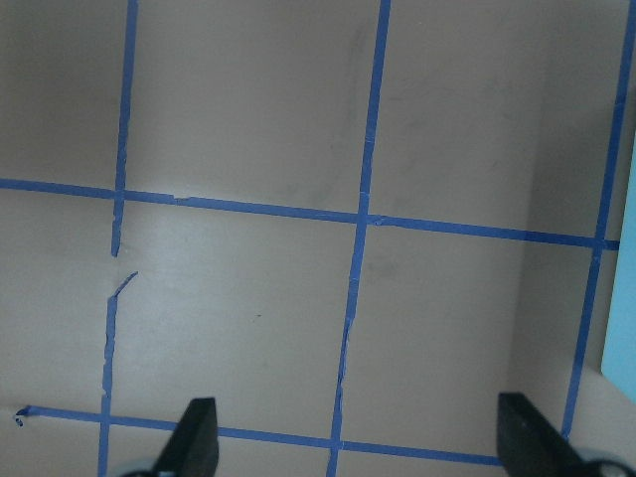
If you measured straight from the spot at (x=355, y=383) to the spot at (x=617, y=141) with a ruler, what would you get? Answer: roughly 35.4cm
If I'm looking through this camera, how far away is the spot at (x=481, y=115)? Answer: roughly 44.7cm
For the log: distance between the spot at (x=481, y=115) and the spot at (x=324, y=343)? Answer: roughly 27.6cm
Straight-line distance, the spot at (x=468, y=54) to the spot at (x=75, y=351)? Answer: roughly 50.0cm
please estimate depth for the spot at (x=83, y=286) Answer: roughly 47.5cm
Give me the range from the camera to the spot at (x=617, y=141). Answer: roughly 44.6cm
